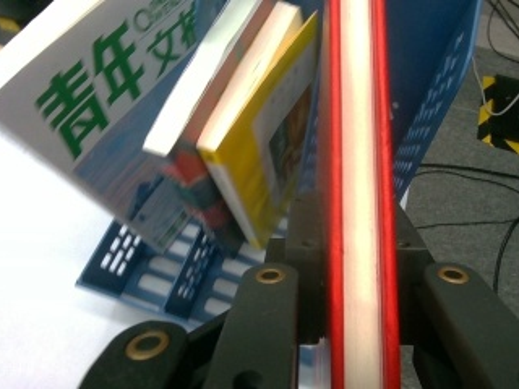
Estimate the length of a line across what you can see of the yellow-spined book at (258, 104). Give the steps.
Actual size ~ 16.0 cm
Opposite edges: (235, 215), (276, 24)
Size in pixels = sqrt((276 - 235)**2 + (215 - 24)**2) = 195 px
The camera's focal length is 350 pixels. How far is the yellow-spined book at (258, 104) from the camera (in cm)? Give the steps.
Depth = focal length * actual size / size in pixels = 350 * 16.0 / 195 = 28.7 cm
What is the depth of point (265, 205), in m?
0.357
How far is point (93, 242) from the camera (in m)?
0.420
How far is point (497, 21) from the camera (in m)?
1.540
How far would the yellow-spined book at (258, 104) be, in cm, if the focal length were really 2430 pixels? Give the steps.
Depth = focal length * actual size / size in pixels = 2430 * 16.0 / 195 = 199.4 cm
